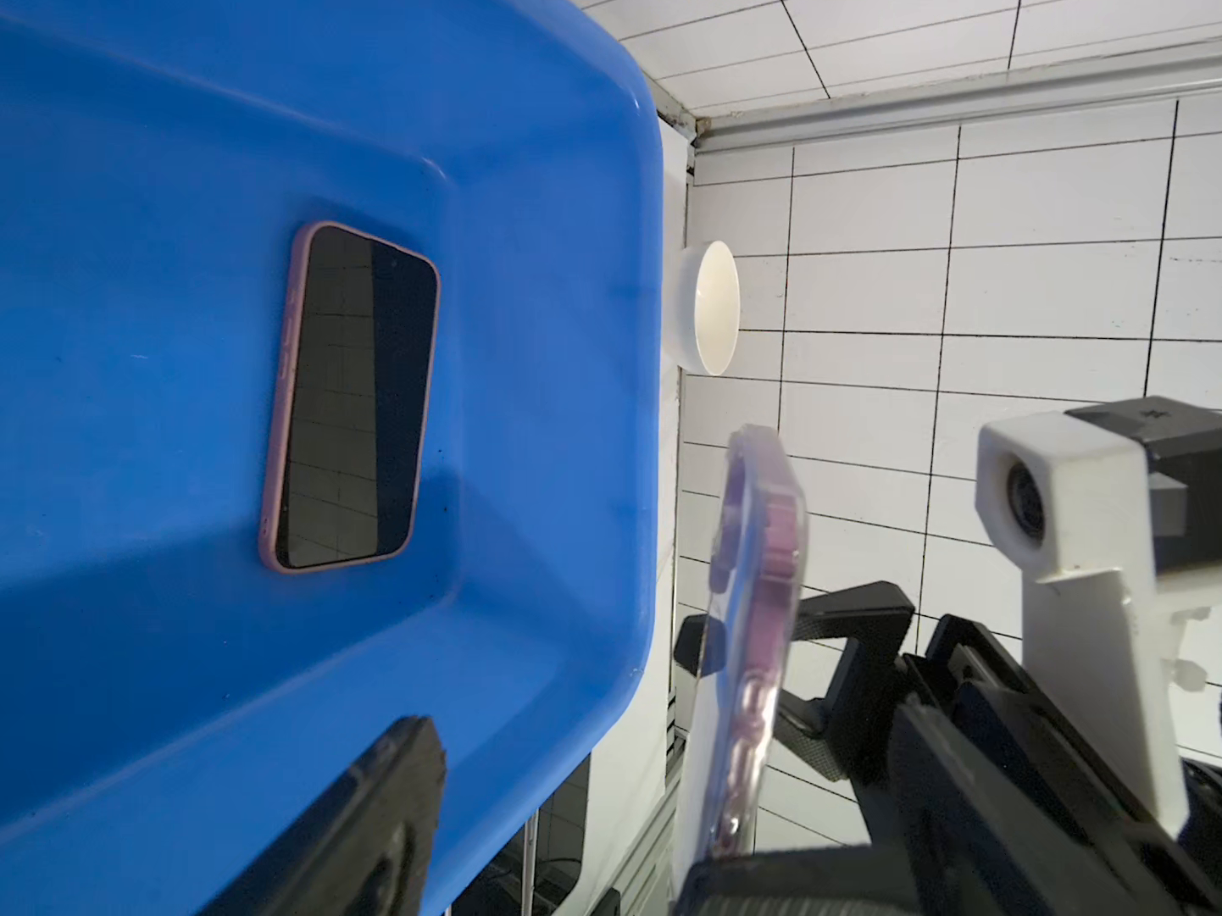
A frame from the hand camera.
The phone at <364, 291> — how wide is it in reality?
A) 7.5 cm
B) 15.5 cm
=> A)
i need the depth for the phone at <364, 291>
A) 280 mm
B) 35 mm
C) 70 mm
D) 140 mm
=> A)
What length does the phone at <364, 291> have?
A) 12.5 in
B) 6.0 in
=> B)
